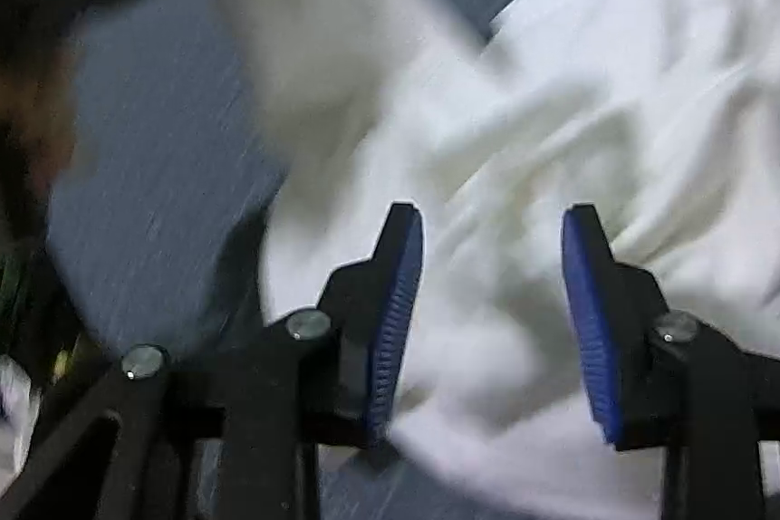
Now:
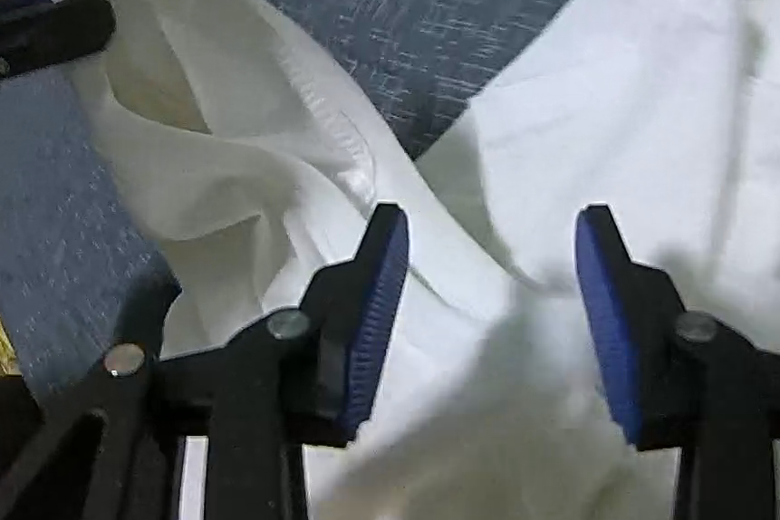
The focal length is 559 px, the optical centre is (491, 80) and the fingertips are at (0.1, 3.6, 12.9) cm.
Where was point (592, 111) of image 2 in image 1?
[579, 3]
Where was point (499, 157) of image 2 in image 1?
[521, 41]
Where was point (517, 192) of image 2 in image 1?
[534, 57]
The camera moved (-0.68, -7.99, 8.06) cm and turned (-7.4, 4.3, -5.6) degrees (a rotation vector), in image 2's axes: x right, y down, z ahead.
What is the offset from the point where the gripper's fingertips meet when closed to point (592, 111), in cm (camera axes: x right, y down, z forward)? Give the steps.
Match in image 1: (579, 3)
Lens distortion: small
With the camera's turn undone = (579, 3) rotated by (7.4, -4.3, 5.6) degrees = (549, -64)
Disparity in y = -64 - 111 = -175 px
Pixels from centre = -64 - 80 = -144 px
Depth = (focal length × move down - pixels from centre × move ahead) / disparity = (559 × (-7.99) - (-144) × 8.06) / (-175) = (-4466.41 - (-1160.64)) / (-175) = -3305.77 / (-175) = 18.9 cm
Right of the camera = (x - centre x) × depth / focal length = (592 - 491) × 18.9 / 559 = 3.4 cm
Down from the camera = (y - centre y) × depth / focal length = (111 - 80) × 18.9 / 559 = 1.0 cm
From the fingertips = (right, down, depth) - fingertips = (3.4, 1.0, 18.9) - (0.1, 3.6, 12.9) = (3.3, -2.6, 6.0) cm
Is that point where the fingertips would close? no
